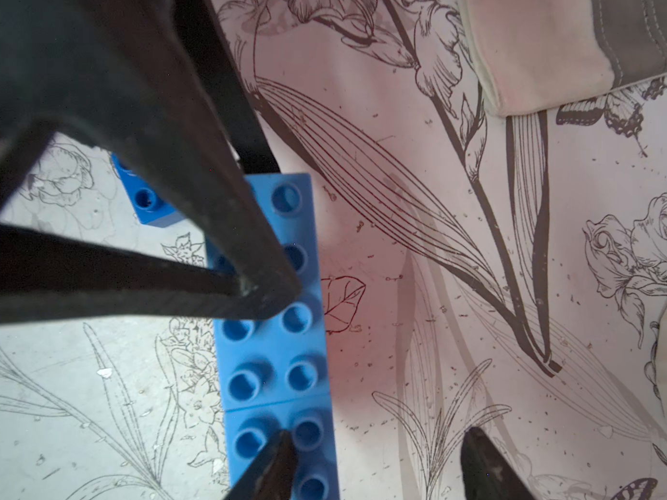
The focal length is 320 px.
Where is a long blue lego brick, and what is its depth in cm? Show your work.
Pixel: (272, 362)
Edge pixels: (218, 373), (327, 363)
Apparent span = √((327 − 218)² + (373 − 363)²) = 109 px
Real span ≈ 3.0 cm
Distance from the camera = focal length × real span / apparent span = 320 × 3.0 / 109 = 8.8 cm
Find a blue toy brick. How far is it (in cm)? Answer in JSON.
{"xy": [157, 214], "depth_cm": 14.3}
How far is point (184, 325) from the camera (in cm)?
16.3
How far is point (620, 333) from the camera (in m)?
0.21
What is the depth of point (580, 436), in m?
0.20
